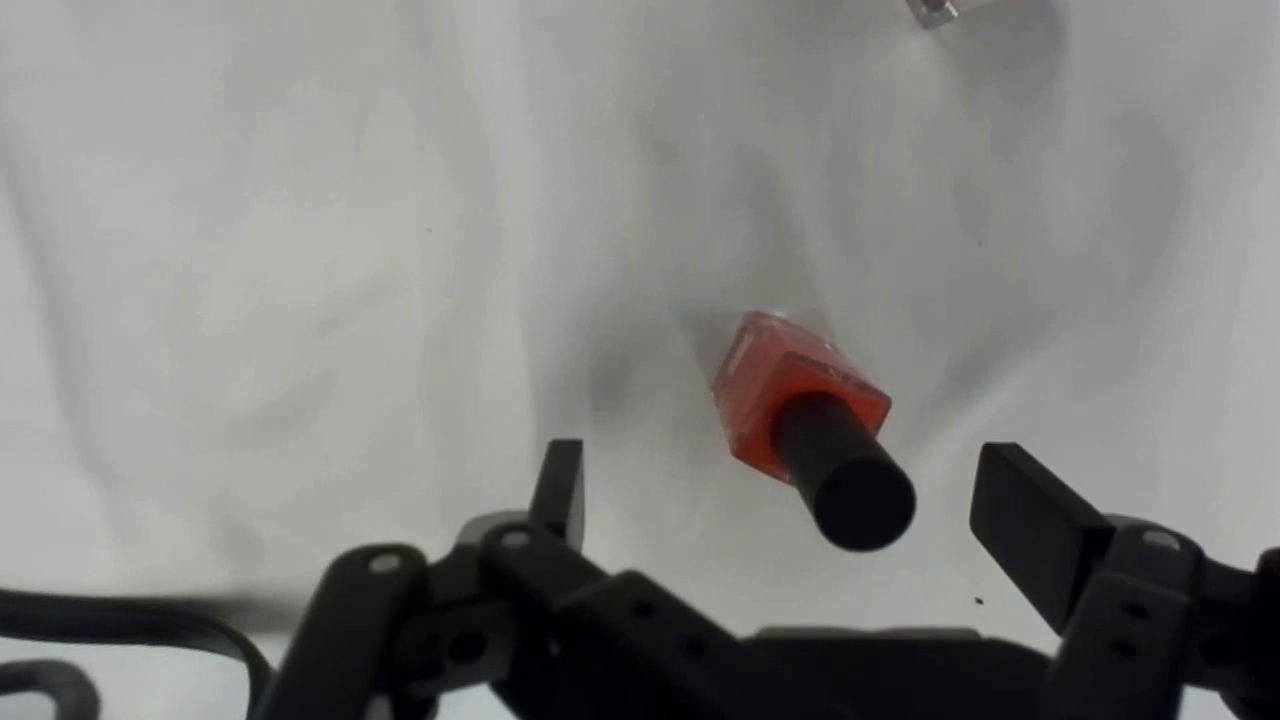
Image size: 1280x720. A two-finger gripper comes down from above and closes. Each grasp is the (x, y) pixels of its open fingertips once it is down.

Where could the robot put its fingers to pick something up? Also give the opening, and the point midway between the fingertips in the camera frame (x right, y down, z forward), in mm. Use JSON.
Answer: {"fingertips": [[736, 483], [901, 383]], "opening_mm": 41, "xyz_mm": [37, 15, 158]}

